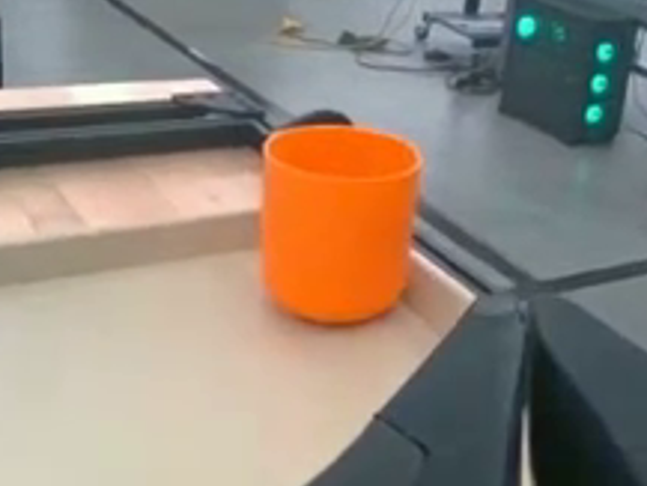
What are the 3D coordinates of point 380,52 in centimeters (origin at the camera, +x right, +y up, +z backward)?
(28.3, 92.7, -459.8)

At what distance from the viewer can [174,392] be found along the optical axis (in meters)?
0.48

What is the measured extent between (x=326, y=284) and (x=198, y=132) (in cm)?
30.1

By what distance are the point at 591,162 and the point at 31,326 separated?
10.466 feet

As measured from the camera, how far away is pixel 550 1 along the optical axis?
368.5 centimetres

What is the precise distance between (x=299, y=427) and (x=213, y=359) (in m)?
0.07

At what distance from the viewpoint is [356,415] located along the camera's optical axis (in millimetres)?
465

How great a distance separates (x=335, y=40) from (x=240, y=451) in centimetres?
434.3

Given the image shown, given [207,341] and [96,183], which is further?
[96,183]

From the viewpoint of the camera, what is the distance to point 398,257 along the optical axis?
52.9cm

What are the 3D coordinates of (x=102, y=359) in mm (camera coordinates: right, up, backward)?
(-108, -57, -500)

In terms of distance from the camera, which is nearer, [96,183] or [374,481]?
[374,481]

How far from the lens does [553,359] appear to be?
0.09 meters

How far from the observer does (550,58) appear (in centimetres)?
370.2

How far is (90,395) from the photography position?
1.543 feet

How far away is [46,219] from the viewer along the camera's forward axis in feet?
2.13

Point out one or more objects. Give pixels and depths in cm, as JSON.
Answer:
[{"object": "orange cup", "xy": [344, 225], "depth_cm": 50.5}]
